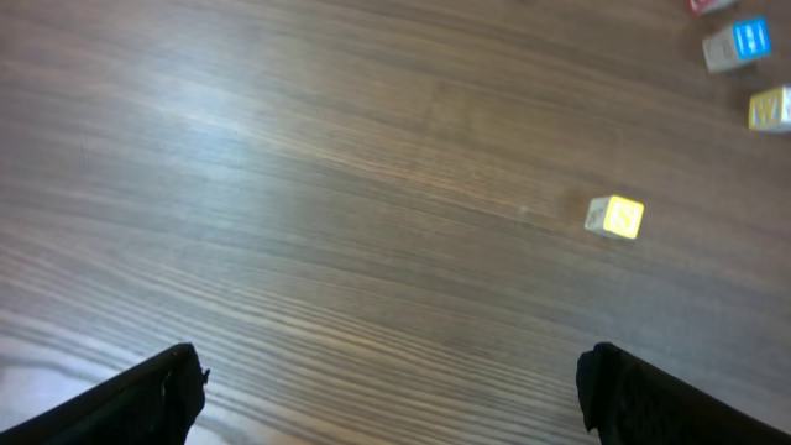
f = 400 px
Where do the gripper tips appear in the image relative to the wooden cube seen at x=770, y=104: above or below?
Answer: below
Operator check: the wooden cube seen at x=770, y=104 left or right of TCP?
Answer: right
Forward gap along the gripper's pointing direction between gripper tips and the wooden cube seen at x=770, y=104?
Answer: 29.3cm
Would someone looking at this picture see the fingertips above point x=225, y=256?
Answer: no
